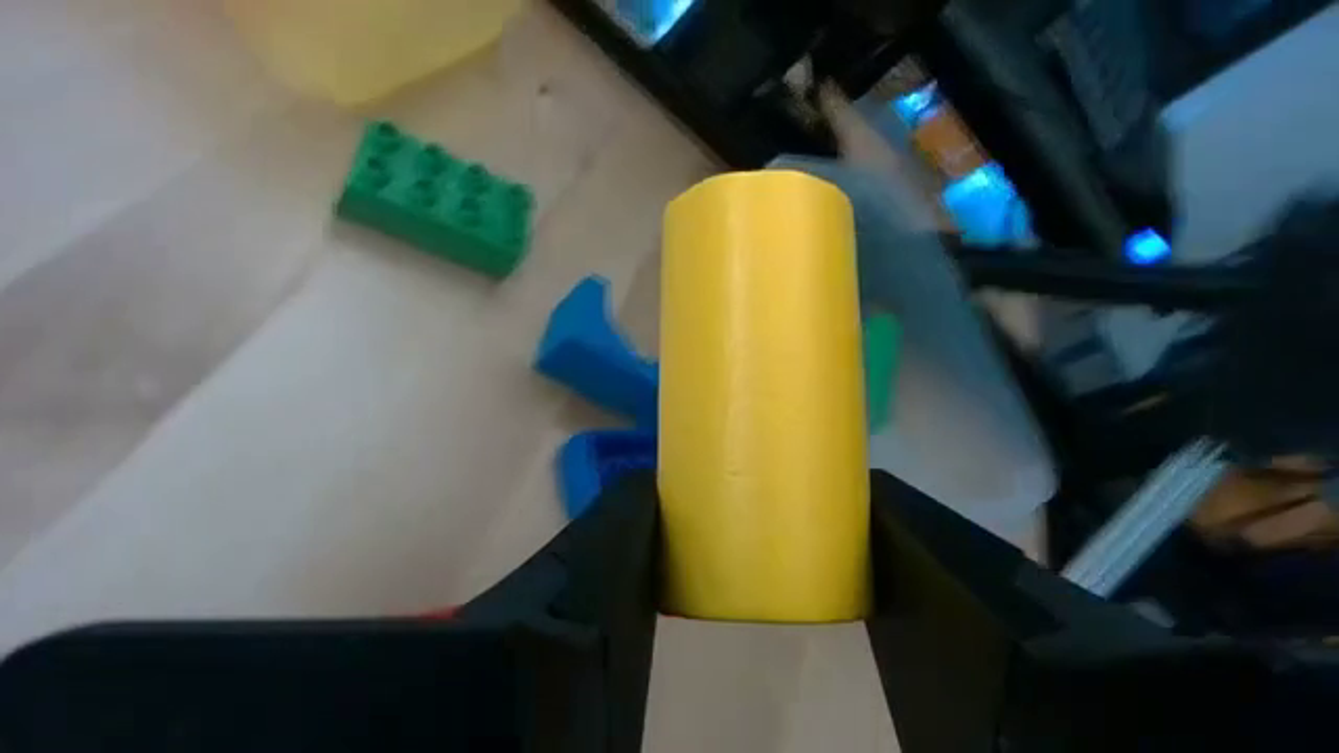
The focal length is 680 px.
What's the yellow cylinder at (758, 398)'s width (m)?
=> Approximately 0.028 metres.
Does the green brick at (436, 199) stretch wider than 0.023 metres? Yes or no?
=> yes
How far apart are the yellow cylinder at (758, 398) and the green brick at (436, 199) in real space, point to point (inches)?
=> 7.4 inches
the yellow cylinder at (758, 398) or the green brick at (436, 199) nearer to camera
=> The yellow cylinder is closer.
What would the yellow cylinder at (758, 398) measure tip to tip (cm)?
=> My estimate is 5.9 centimetres.
